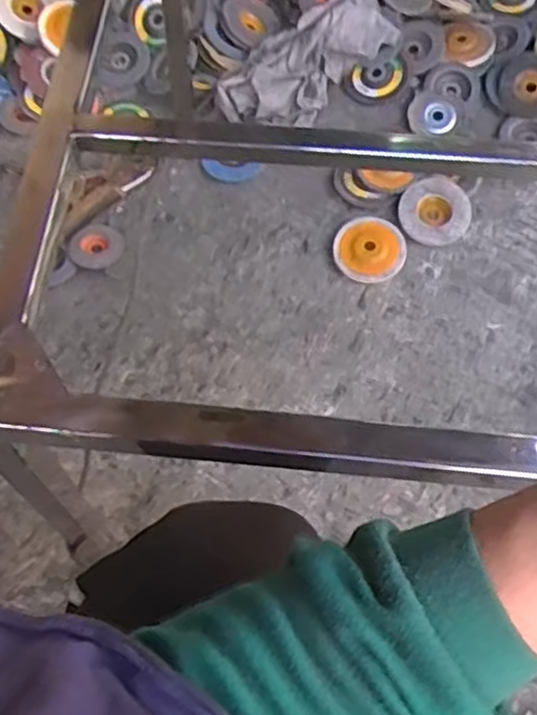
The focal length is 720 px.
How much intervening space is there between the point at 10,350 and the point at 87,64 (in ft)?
0.710

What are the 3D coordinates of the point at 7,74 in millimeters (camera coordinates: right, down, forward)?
(-398, -433, 1108)

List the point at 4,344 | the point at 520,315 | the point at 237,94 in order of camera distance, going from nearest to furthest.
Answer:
the point at 4,344 < the point at 520,315 < the point at 237,94

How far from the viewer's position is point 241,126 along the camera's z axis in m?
1.039

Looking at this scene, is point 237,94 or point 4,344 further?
point 237,94

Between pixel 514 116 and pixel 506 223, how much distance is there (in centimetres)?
19.0

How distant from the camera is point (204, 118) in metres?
1.056

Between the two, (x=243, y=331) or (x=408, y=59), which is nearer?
(x=243, y=331)

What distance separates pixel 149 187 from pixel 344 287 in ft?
1.049

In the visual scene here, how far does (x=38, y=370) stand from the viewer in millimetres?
409

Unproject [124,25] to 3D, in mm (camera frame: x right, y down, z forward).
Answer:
(-219, -507, 1103)

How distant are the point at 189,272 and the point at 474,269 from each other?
0.385m

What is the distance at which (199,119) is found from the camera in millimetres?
1036

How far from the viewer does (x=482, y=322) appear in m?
0.930

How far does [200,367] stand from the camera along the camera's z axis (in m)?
0.919

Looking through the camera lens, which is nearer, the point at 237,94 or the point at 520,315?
the point at 520,315

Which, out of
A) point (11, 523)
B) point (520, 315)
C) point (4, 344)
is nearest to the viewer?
point (4, 344)

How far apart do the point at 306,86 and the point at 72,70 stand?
0.625 m

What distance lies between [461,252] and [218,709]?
821 mm

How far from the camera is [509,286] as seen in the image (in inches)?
37.37

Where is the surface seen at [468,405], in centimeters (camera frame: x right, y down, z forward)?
(25.0, 6.0, 88.9)

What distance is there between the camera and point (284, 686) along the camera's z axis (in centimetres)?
24.8

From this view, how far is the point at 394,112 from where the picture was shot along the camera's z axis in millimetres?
1078
